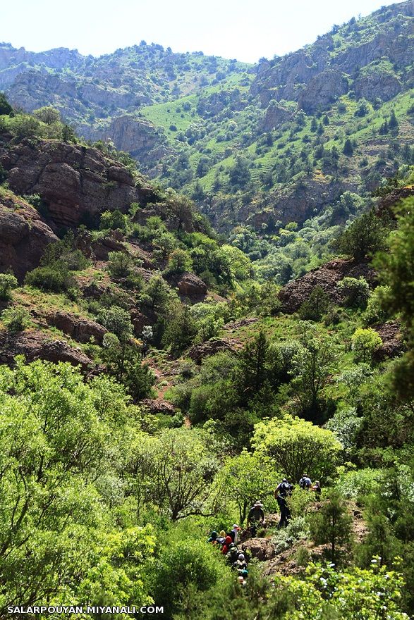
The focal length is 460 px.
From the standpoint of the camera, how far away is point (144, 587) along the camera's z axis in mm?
13562

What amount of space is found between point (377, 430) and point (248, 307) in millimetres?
30960

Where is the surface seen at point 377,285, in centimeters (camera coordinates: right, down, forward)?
(1545, -220, 4191)

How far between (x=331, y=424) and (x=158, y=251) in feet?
159

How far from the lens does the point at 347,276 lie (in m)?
46.6

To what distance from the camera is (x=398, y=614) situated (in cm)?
850

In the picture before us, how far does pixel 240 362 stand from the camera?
3703 centimetres

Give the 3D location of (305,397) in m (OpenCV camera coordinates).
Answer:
(6.44, 5.72, 30.42)

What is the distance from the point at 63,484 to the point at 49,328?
31118 millimetres

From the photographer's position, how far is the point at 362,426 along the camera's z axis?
2416 centimetres

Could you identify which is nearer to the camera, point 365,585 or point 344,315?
point 365,585

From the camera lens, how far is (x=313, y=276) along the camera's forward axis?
49594 mm

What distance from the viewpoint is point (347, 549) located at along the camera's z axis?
1325 cm

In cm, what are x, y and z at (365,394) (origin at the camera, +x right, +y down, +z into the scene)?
(928, 493, 2709)

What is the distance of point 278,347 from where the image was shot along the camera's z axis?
3638 cm

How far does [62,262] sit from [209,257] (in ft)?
82.9

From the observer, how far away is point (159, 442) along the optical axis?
21875 mm

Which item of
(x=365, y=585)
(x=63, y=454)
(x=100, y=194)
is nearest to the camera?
(x=365, y=585)

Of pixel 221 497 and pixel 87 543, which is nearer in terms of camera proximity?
pixel 87 543

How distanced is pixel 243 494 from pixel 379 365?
15192 mm

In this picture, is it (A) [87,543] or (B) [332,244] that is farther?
(B) [332,244]

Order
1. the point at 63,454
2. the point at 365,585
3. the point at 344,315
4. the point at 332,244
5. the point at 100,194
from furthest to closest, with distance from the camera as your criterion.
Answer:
the point at 100,194 → the point at 332,244 → the point at 344,315 → the point at 63,454 → the point at 365,585

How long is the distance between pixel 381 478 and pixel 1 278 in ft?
139
